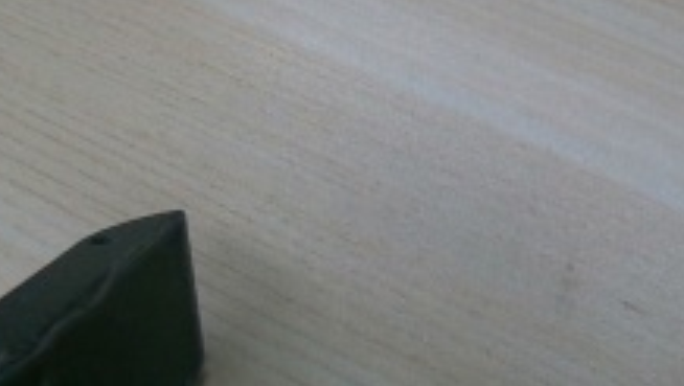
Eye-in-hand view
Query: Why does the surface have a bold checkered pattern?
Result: It doesn't; it has streaky wood grain.
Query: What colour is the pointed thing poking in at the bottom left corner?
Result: It is a very dark, blackish colour.
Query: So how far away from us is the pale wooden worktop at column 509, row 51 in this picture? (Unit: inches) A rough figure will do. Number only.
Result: 5
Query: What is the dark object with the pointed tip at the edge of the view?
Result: It looks like the tip of one of the gripper's own fingers.
